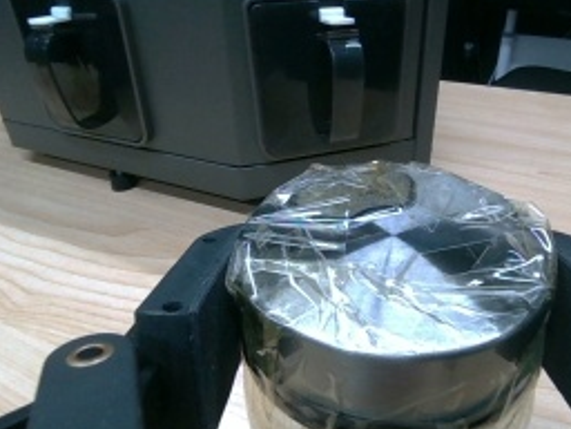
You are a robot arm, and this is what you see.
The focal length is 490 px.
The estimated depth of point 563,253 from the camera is 7.9 cm.
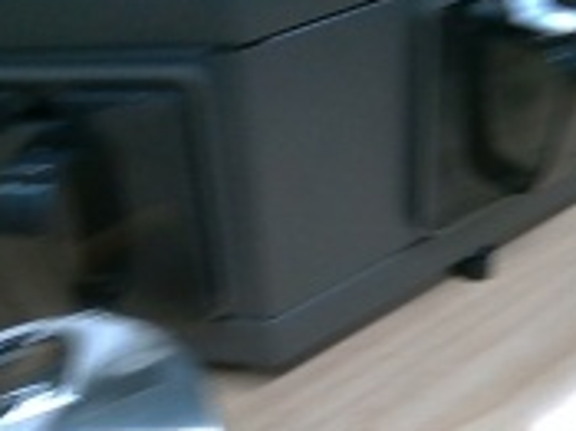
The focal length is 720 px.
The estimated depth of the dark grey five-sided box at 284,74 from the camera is 13.8 cm.
